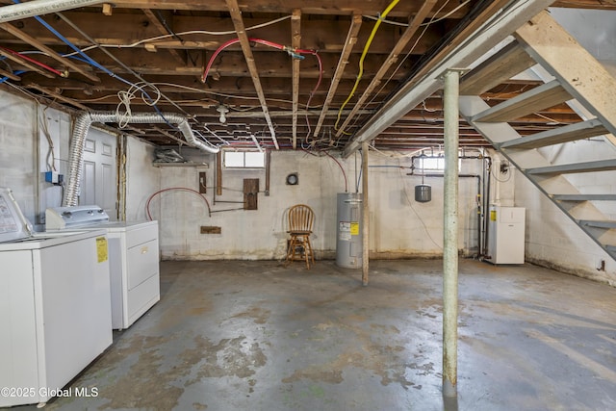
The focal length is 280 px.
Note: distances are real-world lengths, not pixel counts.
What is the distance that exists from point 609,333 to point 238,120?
170 inches

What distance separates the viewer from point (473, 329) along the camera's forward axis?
8.52 ft

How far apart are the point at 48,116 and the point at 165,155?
7.41 ft

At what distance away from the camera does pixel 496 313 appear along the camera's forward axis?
295cm

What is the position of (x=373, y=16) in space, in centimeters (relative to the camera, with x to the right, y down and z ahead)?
(37, -105, 156)

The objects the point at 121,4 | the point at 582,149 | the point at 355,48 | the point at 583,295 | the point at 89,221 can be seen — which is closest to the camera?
the point at 121,4

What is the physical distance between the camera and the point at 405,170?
549 centimetres

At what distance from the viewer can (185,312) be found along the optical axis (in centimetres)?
296

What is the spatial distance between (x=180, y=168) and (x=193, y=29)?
3918mm

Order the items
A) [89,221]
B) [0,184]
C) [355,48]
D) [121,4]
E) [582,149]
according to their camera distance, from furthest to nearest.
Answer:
[582,149], [89,221], [0,184], [355,48], [121,4]

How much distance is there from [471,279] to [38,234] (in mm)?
4904

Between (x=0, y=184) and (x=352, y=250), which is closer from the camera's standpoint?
(x=0, y=184)

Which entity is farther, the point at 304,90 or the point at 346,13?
the point at 304,90

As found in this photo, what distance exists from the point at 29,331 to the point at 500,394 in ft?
9.42

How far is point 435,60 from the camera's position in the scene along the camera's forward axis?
1.78 m

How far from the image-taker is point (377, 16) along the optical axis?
1.55 m

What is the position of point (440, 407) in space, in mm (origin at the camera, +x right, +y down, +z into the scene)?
(776, 1186, 1650)

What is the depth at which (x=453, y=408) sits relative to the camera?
1.64 metres

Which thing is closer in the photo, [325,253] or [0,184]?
[0,184]

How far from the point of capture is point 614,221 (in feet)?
5.50

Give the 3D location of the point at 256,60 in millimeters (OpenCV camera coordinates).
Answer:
(-402, -1135, 2197)

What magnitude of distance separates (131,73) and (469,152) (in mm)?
5571

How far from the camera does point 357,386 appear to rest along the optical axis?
1823 millimetres
